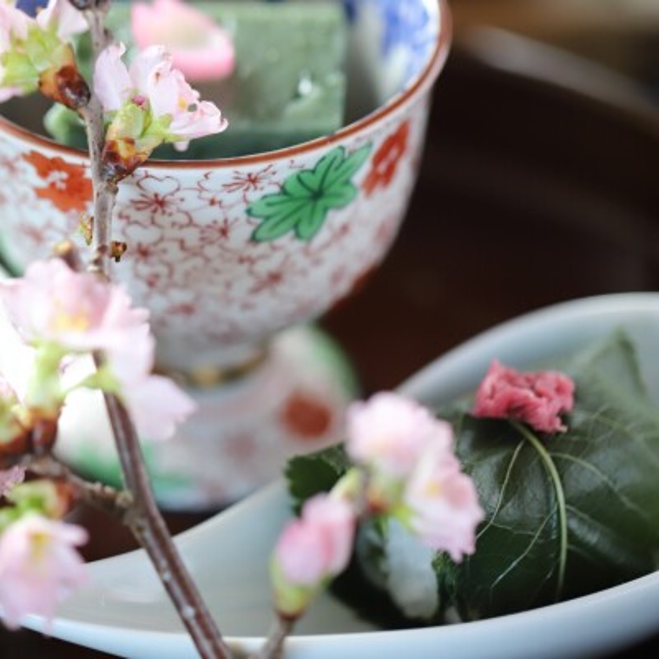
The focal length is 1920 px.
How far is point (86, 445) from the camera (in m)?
0.342
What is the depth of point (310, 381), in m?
0.359
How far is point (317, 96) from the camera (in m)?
0.313
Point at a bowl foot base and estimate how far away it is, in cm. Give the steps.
Pixel: (231, 425)
Opposite edges: (86, 475), (353, 379)
Size in pixels = √((353 - 86)² + (475 - 379)²) = 284 px
Physical size ≈ 5.1 cm
Depth = focal length × physical size / size in pixels = 1920 × 5.1 / 284 = 34.5 cm
